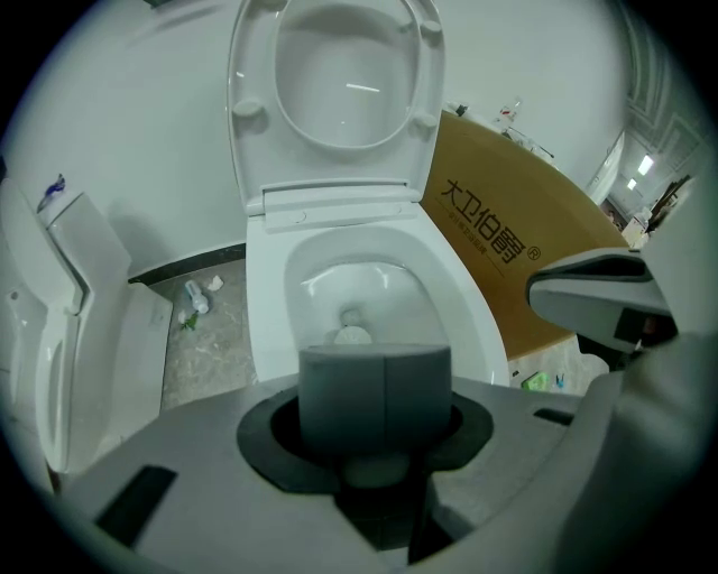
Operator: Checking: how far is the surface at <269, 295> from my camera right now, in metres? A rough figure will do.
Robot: around 0.21 m
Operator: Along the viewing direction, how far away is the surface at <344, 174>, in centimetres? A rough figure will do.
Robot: around 29 cm
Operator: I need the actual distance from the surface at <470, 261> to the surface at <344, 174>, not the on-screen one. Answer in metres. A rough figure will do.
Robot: around 0.47 m
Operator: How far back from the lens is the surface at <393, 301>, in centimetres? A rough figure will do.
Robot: around 42 cm
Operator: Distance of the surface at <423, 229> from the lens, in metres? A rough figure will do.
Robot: around 0.33 m
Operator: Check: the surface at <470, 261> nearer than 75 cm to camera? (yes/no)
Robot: yes
